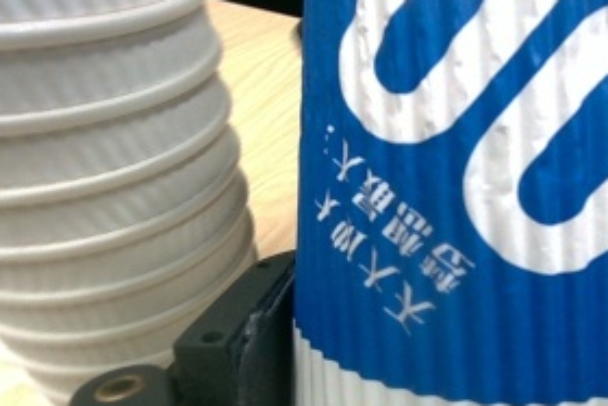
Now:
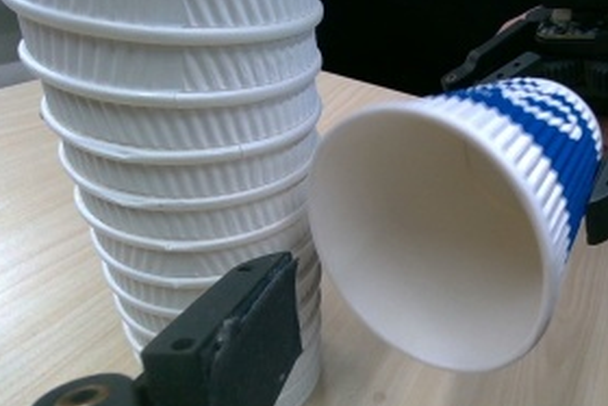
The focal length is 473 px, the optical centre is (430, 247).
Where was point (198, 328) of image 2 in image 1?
on the gripper
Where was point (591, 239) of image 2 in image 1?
moved
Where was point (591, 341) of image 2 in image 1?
hidden
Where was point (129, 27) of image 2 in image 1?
out of view
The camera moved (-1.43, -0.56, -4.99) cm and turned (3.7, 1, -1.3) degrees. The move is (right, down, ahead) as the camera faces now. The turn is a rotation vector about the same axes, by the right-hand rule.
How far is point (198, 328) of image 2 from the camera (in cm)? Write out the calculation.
Match in image 1: it moves with the camera, so can't triangulate
Depth by eye ≈ 7.1 cm
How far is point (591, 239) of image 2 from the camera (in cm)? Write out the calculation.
Match in image 1: it moved, so can't triangulate
Depth by eye ≈ 16.8 cm
